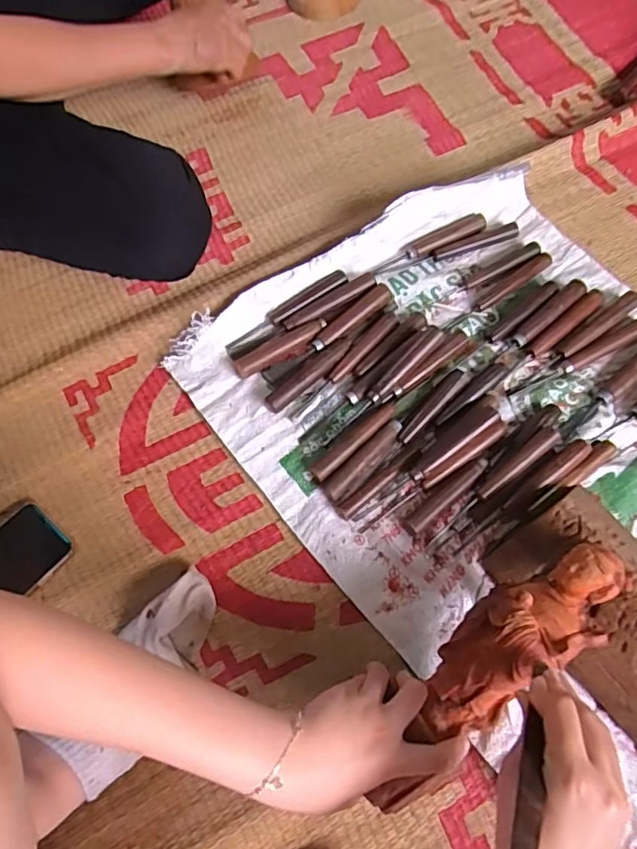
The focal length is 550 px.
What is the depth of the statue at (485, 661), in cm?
42.6
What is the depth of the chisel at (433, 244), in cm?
66.6
